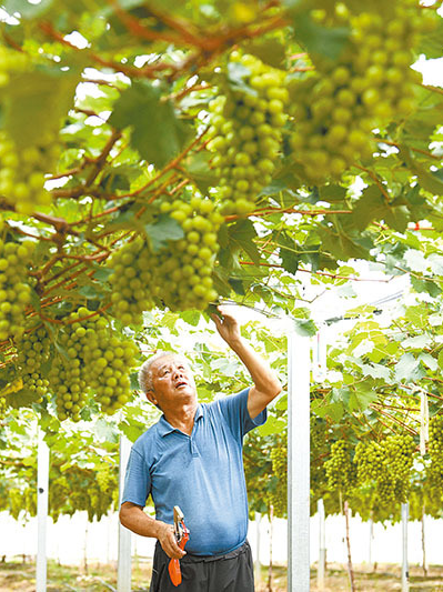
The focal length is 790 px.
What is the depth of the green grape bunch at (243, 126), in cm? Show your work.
Edge pixels: (251, 55), (237, 216)
Real size: about 28.6 cm
Size in pixels = sqrt((251 - 237)^2 + (216 - 55)^2) = 162 px
Depth = focal length * real size / size in pixels = 790 * 28.6 / 162 = 139.5 cm
